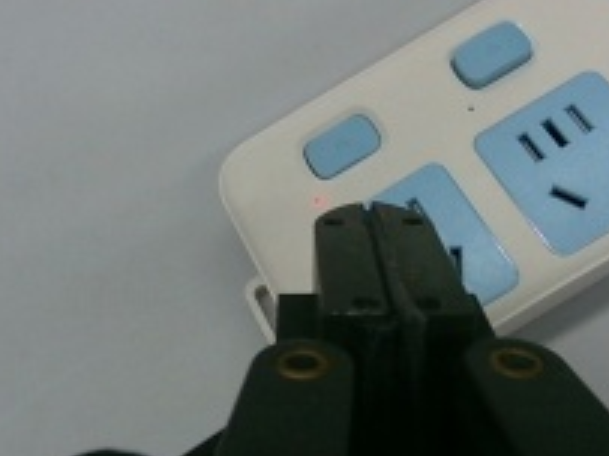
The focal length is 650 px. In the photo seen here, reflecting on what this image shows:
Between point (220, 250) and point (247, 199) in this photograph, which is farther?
point (220, 250)

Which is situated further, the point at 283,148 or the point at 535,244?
the point at 283,148

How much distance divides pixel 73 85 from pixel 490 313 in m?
0.159

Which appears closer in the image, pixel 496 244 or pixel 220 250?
pixel 496 244

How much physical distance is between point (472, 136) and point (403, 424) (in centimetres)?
8.6

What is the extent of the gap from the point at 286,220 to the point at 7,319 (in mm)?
99

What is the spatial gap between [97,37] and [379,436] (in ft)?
0.622

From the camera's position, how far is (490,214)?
143 mm

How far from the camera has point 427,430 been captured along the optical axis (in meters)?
0.080

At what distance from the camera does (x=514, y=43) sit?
0.152 meters

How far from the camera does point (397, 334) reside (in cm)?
8.1

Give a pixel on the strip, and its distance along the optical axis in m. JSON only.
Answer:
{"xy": [583, 124], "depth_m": 0.144}

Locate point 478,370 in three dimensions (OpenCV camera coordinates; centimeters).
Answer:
(1.9, 1.6, 7.1)

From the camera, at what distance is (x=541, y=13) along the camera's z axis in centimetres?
15.5

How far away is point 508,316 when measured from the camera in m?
0.136

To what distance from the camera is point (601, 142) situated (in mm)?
142

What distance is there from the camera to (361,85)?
0.161 metres

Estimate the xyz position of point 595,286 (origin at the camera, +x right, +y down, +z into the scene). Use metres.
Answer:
(0.073, 0.015, 0.162)
